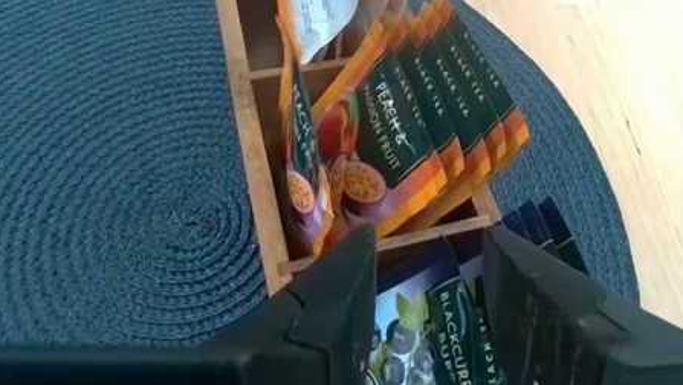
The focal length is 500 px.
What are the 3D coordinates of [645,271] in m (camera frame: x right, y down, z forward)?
(0.134, 0.035, 0.206)

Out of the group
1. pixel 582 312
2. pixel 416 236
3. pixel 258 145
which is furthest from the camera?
pixel 258 145

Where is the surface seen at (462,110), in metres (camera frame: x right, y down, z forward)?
(0.038, -0.026, 0.152)

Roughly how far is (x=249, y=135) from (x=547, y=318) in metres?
0.13

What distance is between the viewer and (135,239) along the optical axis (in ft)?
0.70

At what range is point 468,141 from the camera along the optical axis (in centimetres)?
14.9

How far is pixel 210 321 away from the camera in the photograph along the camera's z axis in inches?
7.75

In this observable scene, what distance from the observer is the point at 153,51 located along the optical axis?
0.26 meters

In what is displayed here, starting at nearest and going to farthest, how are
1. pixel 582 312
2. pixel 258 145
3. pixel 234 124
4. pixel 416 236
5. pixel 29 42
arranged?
1. pixel 582 312
2. pixel 416 236
3. pixel 258 145
4. pixel 234 124
5. pixel 29 42

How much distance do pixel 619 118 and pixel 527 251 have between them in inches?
7.77

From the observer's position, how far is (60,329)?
0.20 meters

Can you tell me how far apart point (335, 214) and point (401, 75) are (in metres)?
0.05

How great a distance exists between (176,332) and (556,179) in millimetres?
176

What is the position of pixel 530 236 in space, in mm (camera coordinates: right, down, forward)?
(52, 12, 131)

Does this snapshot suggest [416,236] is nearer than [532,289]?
No

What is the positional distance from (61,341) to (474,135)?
16.7cm

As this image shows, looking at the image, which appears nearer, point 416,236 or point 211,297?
point 416,236

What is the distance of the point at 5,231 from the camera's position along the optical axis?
21.4 cm

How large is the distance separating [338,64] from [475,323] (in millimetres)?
101

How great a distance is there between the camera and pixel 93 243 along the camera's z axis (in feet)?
0.69

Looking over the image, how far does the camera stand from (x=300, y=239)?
0.542 ft

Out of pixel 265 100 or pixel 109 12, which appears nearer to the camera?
pixel 265 100

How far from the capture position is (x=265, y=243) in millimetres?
161
